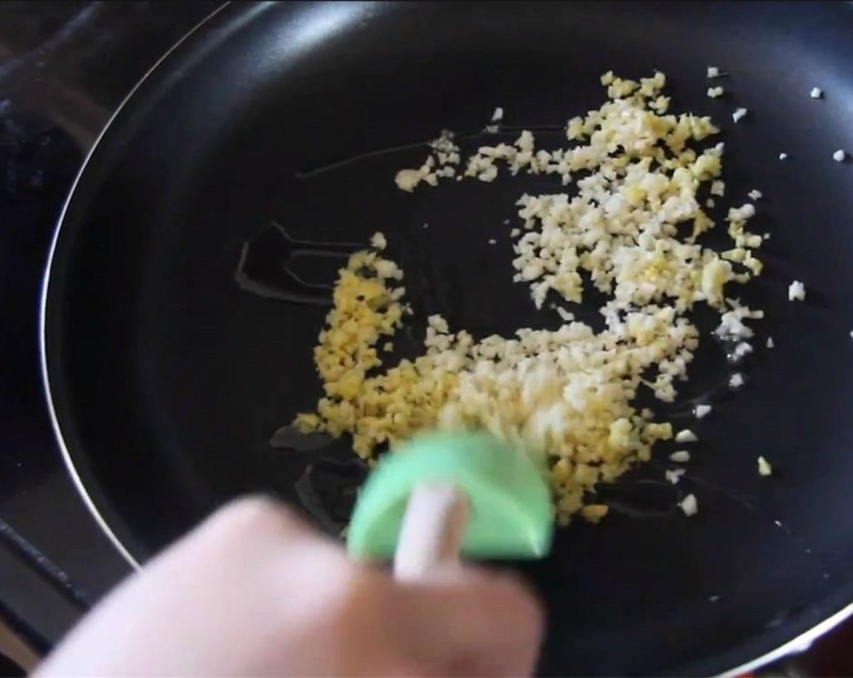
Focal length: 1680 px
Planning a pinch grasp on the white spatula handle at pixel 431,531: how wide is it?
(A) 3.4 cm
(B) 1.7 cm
(B) 1.7 cm
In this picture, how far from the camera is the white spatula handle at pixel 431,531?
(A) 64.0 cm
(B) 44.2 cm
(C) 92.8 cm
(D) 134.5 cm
(B) 44.2 cm
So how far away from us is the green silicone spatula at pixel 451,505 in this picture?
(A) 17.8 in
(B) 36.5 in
(A) 17.8 in
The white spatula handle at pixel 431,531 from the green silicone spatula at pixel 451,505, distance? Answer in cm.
1.3 cm
